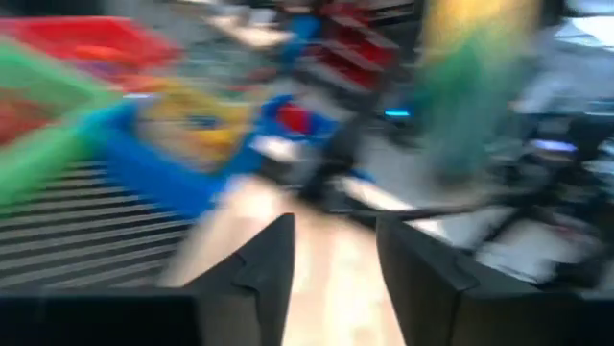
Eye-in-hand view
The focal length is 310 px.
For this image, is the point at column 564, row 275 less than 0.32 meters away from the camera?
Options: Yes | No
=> No
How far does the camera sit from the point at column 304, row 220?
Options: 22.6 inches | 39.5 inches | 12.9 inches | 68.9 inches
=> 22.6 inches
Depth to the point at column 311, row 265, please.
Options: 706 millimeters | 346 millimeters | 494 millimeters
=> 494 millimeters
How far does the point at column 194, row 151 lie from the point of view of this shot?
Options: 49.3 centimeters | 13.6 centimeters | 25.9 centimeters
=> 25.9 centimeters
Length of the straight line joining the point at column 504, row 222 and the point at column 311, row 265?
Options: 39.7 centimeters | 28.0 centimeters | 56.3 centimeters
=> 39.7 centimeters
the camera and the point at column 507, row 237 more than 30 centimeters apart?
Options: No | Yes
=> Yes
